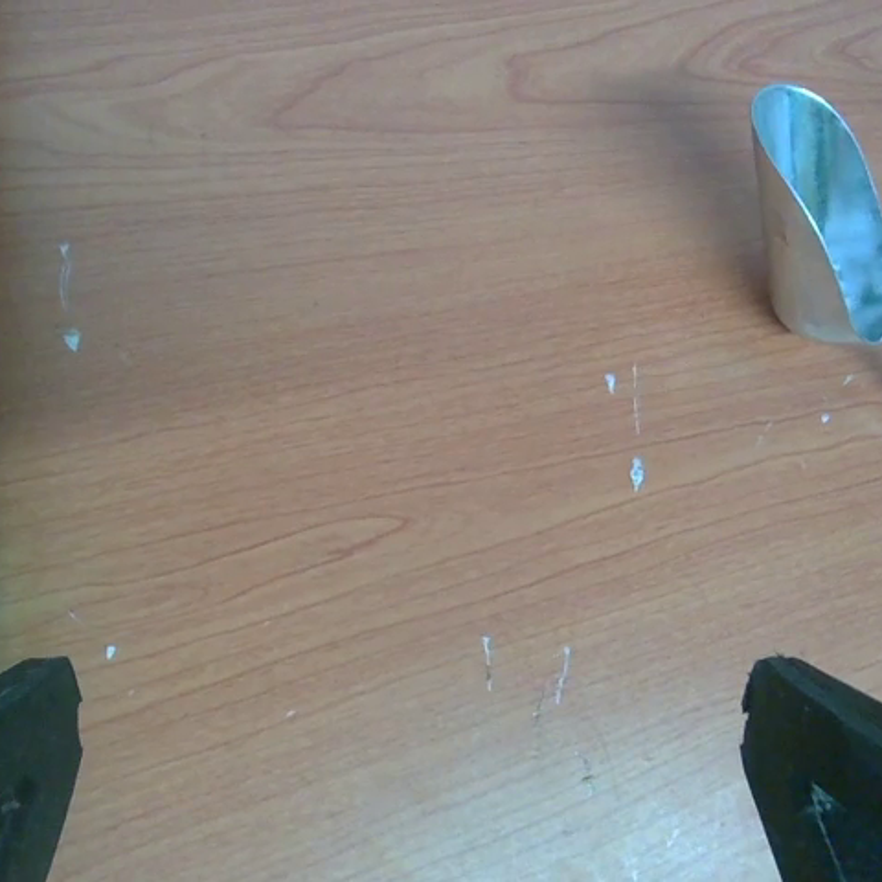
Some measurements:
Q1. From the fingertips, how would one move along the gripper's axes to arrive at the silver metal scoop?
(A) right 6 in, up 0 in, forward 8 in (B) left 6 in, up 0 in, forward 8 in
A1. A

